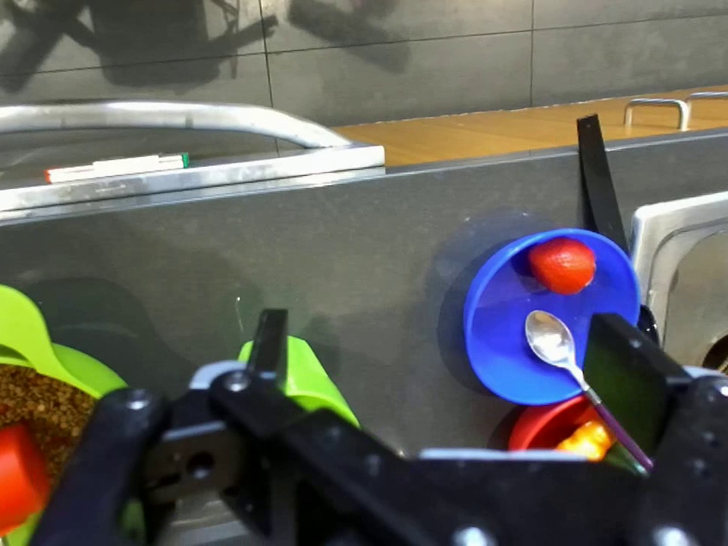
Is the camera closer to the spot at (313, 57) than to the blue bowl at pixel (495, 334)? nope
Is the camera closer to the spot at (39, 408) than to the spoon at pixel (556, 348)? yep
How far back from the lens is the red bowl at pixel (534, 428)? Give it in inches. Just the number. 17.8
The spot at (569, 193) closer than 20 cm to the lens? nope
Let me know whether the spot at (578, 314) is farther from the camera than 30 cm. yep
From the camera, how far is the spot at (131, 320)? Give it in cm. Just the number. 38.9
